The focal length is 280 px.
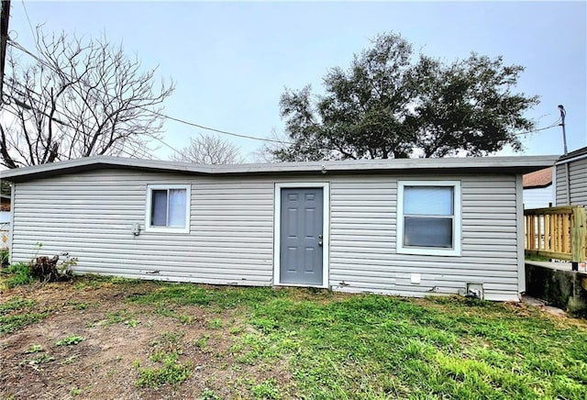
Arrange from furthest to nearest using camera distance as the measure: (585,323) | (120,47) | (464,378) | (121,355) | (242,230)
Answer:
(120,47) → (242,230) → (585,323) → (121,355) → (464,378)

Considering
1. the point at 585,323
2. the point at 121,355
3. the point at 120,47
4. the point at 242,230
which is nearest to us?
the point at 121,355

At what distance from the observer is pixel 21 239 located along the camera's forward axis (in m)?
6.54

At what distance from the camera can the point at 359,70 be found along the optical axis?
14.9 m

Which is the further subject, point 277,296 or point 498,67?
point 498,67

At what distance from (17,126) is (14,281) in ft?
38.1

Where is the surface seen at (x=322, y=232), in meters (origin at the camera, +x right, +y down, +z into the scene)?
(0.54, 0.61, 5.29)

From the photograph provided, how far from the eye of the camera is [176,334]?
3.26 m

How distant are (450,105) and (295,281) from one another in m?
12.8

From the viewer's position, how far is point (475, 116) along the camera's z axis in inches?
526

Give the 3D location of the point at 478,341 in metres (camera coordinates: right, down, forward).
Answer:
(2.00, 1.54, 3.07)

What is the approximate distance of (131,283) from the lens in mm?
5668

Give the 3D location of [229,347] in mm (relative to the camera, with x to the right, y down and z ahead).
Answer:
(-663, 1531, 2949)

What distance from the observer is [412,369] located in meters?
2.49

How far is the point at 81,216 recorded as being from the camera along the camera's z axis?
625 centimetres

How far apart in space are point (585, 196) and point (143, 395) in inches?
382

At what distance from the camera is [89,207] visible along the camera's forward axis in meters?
6.23

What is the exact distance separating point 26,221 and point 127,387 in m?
6.50

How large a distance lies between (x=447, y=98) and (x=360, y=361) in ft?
47.5

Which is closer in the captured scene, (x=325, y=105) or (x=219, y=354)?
(x=219, y=354)

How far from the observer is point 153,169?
571 centimetres

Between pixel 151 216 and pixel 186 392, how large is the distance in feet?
14.8

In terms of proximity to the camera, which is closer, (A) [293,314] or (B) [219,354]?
(B) [219,354]
